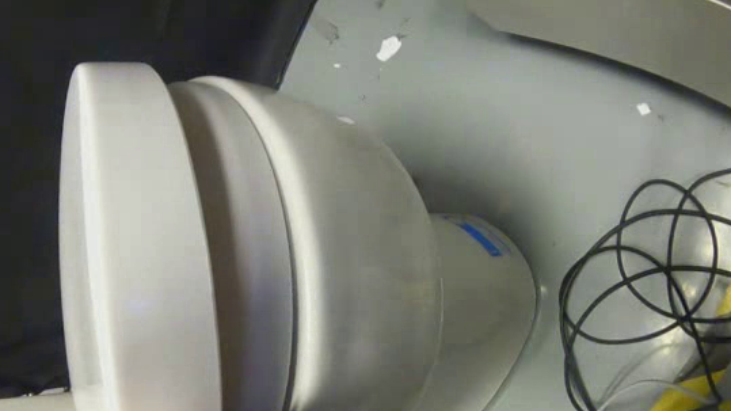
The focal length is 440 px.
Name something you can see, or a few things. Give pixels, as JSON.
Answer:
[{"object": "bowl", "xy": [337, 282]}, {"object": "toilet lid", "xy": [134, 282]}]

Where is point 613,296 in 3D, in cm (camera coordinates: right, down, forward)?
(28.0, 9.3, 41.0)

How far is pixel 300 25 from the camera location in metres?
1.293

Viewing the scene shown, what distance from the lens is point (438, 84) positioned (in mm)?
890

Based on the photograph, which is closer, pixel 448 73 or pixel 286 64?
pixel 448 73

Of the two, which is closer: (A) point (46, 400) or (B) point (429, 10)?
(A) point (46, 400)

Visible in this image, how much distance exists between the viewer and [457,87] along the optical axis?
2.800 ft

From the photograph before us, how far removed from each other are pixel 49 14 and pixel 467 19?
3.014ft

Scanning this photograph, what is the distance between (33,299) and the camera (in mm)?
959

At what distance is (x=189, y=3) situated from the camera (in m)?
0.979

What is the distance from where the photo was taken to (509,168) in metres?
0.733

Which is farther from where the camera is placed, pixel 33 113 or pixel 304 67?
pixel 304 67

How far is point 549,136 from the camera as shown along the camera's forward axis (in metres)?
0.687

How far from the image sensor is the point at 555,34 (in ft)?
1.761

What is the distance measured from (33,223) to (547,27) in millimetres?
1214

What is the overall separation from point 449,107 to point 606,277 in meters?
0.538

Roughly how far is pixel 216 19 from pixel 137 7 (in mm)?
236

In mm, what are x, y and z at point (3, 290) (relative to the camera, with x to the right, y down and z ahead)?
(-977, 237, 870)
